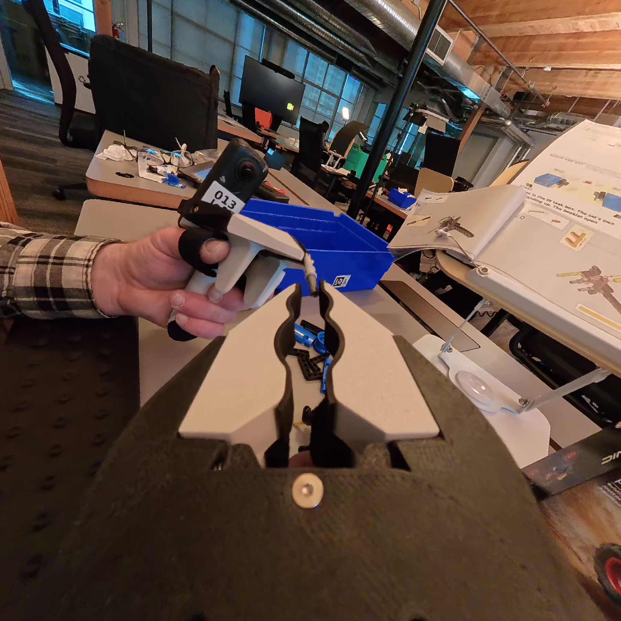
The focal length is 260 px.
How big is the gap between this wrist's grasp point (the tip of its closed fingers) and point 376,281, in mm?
471

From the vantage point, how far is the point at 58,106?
411.0 centimetres

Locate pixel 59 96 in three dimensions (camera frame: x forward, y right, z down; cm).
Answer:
(402.4, -386.9, -330.4)

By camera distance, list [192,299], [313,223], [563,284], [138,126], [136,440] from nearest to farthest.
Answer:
[136,440], [192,299], [563,284], [313,223], [138,126]

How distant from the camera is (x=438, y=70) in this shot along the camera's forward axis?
16.163 feet

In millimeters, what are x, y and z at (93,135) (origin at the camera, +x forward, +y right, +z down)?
(1644, -1368, -1107)

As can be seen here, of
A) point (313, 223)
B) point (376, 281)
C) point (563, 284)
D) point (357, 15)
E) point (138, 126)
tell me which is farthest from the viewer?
point (357, 15)

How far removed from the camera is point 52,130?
3140 mm

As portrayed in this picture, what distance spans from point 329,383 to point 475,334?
25.34 inches

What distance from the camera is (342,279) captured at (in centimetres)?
51.5

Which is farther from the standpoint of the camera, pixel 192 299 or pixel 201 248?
pixel 192 299

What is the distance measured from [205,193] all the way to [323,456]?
287mm

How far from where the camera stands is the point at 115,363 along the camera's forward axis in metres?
0.248

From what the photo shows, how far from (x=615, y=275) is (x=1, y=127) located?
464.2cm

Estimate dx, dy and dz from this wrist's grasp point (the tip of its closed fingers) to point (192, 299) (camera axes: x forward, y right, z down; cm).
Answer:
(7.3, -10.2, 0.5)

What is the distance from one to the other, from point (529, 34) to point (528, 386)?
648.2 centimetres

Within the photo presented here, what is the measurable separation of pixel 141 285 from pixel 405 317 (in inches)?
18.86

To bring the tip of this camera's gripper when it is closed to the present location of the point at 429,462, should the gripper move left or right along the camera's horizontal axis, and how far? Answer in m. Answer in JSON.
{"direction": "right", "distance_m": 0.026}

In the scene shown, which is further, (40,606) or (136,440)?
(136,440)

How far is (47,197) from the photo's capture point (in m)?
1.929

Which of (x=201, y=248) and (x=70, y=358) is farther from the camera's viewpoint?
(x=70, y=358)

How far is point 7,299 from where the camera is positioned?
233 millimetres

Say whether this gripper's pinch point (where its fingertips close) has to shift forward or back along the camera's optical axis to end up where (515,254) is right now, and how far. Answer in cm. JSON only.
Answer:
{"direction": "forward", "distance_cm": 18.0}

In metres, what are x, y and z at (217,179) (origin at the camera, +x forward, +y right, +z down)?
(0.259, -0.092, -0.130)

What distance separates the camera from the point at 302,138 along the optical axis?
2543 mm

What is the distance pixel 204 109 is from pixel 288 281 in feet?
2.728

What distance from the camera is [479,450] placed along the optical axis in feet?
0.198
